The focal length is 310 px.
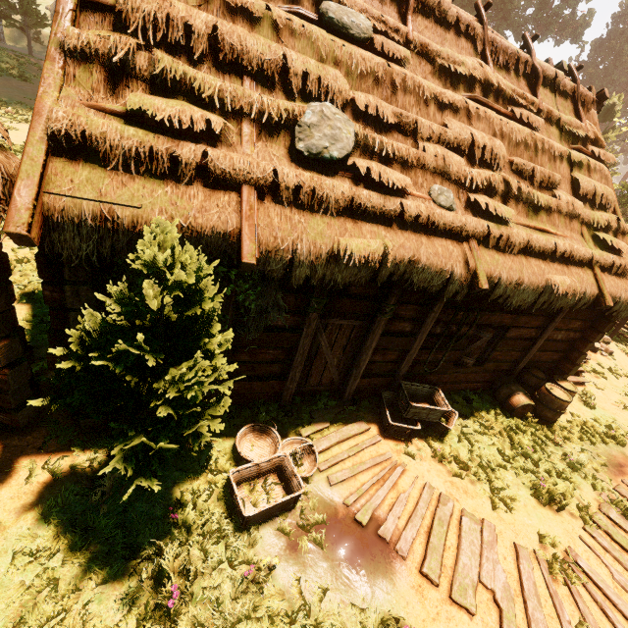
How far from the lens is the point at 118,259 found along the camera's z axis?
11.6 feet

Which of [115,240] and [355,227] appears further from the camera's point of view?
[355,227]

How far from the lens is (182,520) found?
4121mm

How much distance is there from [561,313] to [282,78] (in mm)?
7998

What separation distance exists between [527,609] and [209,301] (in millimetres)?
5936

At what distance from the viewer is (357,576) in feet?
13.7

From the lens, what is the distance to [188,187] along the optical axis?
145 inches

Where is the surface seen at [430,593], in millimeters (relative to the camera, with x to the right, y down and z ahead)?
(1569, 3768, 4238)

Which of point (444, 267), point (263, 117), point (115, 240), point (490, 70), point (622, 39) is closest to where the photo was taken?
point (115, 240)

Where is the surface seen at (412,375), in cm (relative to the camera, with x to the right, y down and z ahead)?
(229, 142, 729)

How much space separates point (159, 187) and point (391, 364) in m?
5.35

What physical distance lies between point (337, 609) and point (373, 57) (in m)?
8.09

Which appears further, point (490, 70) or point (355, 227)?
point (490, 70)

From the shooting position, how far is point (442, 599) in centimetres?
421

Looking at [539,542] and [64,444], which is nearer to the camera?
[64,444]

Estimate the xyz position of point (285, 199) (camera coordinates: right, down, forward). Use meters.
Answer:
(-0.38, -1.51, 4.15)

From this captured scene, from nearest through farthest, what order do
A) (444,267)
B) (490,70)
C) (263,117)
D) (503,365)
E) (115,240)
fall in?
1. (115,240)
2. (263,117)
3. (444,267)
4. (490,70)
5. (503,365)

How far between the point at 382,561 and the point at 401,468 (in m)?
1.61

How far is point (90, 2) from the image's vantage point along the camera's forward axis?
371cm

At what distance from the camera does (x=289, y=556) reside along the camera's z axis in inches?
163

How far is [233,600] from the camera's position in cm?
360

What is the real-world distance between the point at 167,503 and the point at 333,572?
2.40 m

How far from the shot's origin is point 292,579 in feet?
13.0
